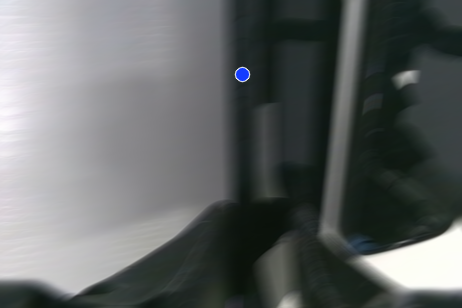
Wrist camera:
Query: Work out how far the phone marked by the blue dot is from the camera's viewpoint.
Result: 10.1 cm
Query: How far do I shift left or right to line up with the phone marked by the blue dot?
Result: Left: 0.3 cm
